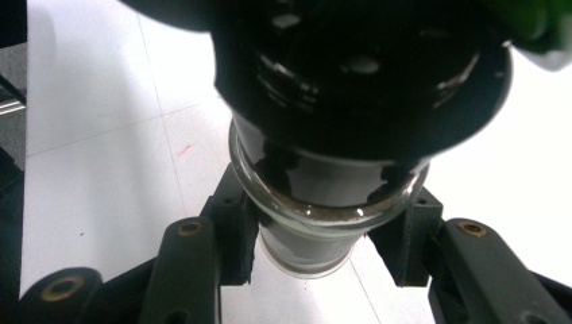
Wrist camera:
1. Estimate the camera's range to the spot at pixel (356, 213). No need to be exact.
7 centimetres
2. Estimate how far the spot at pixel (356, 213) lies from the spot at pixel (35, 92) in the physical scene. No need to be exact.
31 centimetres
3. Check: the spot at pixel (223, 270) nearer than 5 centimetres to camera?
no
